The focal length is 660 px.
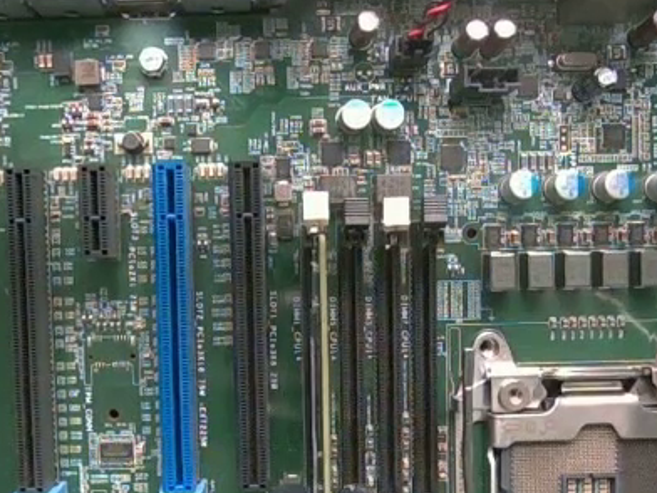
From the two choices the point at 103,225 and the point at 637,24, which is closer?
the point at 103,225

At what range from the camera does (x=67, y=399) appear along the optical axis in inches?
7.18

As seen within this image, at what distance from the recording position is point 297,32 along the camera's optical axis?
189 millimetres

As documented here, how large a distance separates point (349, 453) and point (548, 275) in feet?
0.24

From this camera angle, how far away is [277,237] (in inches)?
7.32

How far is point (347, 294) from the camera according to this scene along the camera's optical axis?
0.19m

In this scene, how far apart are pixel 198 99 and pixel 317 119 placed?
0.112 ft

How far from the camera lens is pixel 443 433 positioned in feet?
0.62

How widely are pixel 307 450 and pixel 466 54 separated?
0.393 feet

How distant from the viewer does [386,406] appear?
7.34 inches

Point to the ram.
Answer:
(322,361)

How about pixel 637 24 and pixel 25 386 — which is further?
pixel 637 24

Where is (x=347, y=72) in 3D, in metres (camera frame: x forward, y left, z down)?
(0.190, -0.005, -0.049)

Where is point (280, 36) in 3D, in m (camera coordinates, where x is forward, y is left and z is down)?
(0.189, 0.014, -0.059)

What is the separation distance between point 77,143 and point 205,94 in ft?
0.13

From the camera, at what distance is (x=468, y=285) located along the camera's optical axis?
191 mm

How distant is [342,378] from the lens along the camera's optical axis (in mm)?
186
